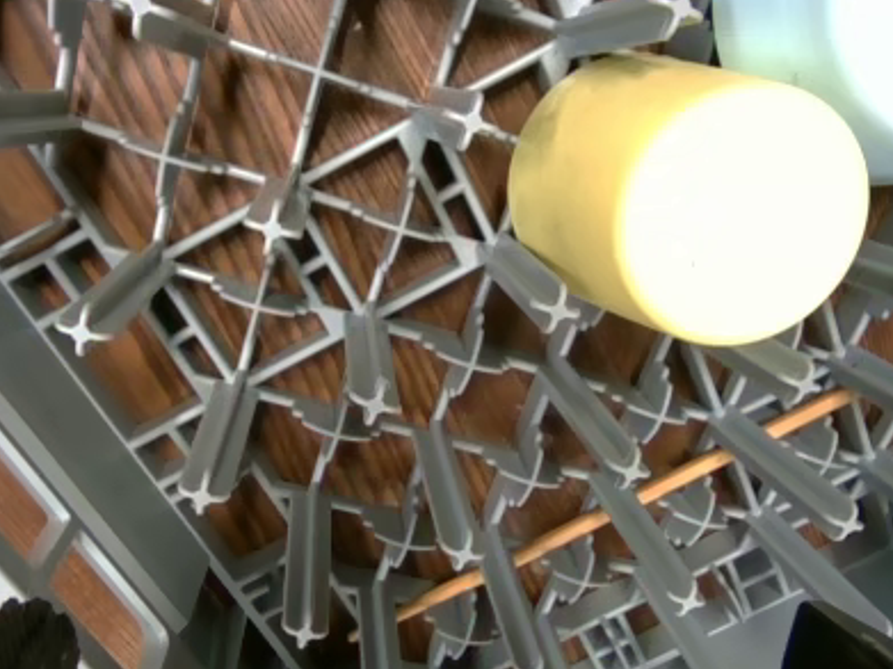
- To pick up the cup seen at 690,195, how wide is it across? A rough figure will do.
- 6 centimeters
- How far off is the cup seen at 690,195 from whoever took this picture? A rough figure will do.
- 15 centimeters
